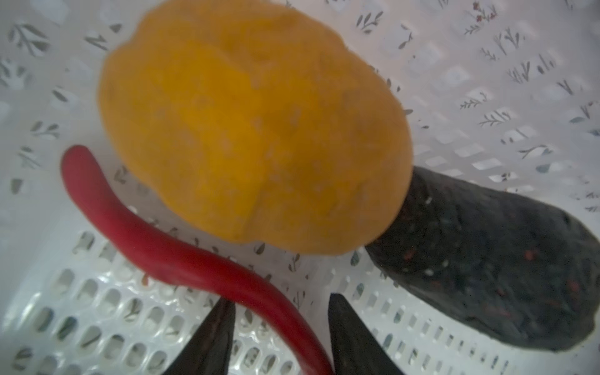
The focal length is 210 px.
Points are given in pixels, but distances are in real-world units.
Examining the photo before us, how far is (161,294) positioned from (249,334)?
4.5 centimetres

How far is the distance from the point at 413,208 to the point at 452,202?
0.012 meters

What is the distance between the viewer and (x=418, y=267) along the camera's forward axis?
7.2 centimetres

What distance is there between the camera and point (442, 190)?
0.070m

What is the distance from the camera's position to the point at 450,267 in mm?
68

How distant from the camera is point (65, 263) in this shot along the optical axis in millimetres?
86

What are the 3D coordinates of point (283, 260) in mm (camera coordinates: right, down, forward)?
(1, 35, 105)

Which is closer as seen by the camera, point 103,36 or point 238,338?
point 103,36

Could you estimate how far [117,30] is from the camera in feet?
0.240

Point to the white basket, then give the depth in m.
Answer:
(97, 308), 0.089 m

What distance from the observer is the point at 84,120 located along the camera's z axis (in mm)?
79

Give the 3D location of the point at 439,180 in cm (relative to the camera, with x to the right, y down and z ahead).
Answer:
(5.6, -0.2, 7.4)

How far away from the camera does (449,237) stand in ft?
0.220

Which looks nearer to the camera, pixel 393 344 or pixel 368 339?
pixel 368 339

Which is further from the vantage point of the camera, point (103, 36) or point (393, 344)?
point (393, 344)

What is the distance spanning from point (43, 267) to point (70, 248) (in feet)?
0.038

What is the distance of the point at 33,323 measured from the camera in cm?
8.5
